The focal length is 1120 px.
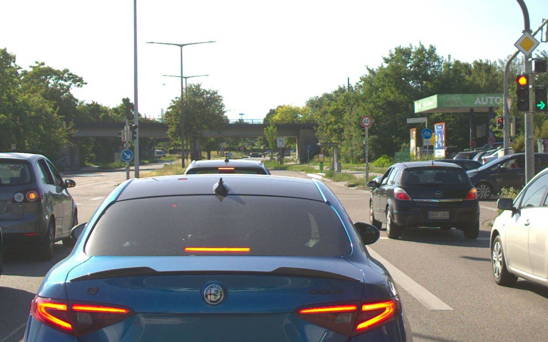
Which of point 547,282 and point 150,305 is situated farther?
point 547,282

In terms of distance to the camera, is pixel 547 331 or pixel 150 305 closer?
pixel 150 305

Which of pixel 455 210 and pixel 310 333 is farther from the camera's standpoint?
pixel 455 210

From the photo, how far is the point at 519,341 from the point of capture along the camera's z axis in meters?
9.42

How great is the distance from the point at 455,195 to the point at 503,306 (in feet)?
28.0

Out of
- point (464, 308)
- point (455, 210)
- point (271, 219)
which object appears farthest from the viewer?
point (455, 210)

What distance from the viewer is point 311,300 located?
4601 millimetres

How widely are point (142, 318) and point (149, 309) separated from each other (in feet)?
0.15

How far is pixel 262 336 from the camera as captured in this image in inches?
182

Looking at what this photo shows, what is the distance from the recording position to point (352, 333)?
469 centimetres

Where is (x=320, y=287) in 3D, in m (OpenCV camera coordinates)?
(0.19, 0.47, 4.55)

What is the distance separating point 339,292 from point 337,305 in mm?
71

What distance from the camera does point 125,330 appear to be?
181 inches

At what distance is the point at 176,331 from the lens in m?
4.60

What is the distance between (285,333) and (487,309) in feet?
23.7

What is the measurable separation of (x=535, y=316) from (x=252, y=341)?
7.08 meters

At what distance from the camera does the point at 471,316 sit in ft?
35.8

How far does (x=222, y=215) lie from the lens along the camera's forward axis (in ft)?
16.7

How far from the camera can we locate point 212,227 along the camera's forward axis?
467 centimetres

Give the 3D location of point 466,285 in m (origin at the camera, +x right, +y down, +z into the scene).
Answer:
(2.34, 1.39, 13.60)

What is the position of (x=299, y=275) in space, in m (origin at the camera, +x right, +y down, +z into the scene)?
(0.11, 0.44, 4.76)

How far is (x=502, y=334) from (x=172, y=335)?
5979 mm

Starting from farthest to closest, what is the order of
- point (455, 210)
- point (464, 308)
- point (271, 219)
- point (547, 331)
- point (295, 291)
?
point (455, 210), point (464, 308), point (547, 331), point (271, 219), point (295, 291)
